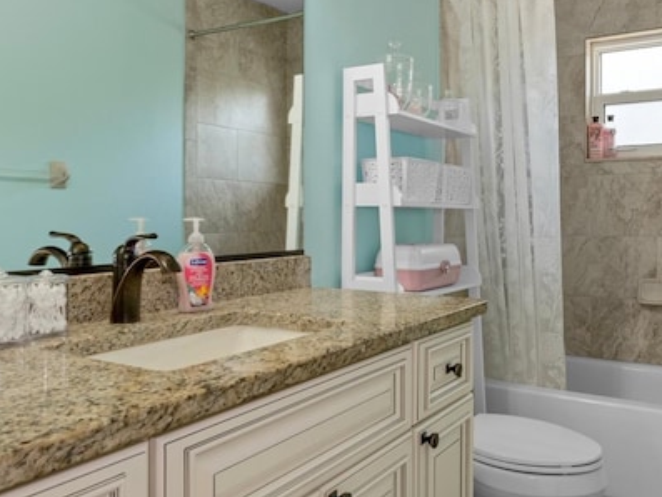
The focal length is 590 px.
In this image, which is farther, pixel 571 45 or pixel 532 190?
pixel 571 45

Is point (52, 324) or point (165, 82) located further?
point (165, 82)

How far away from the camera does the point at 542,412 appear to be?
2.30 meters

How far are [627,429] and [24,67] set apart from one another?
215cm

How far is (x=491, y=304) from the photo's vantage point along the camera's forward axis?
2448 millimetres

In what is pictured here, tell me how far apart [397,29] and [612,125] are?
145 cm

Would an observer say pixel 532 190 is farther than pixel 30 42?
Yes

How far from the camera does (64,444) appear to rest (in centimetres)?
62

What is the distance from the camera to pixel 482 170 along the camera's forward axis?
7.89ft

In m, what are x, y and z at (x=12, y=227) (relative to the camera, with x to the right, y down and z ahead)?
(-0.57, -0.04, 1.17)

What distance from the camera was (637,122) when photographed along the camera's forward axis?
2.91 metres

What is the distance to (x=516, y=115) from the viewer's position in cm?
229

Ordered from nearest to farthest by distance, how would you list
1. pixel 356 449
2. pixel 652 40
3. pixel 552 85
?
pixel 356 449 < pixel 552 85 < pixel 652 40

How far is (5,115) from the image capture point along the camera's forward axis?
1134 mm

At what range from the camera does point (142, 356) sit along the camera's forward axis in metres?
1.19

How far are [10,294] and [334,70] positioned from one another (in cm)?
120

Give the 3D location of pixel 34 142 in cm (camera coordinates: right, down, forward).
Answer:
(-54, -20, 118)

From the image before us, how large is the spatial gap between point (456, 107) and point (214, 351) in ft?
4.63

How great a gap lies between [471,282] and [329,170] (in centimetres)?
73

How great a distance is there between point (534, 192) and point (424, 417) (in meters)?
1.33

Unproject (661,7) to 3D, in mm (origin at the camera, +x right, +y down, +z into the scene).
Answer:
(1666, -1219, 2746)

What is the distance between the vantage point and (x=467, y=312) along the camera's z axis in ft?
4.52

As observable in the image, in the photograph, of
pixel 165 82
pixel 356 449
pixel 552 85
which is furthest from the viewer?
pixel 552 85
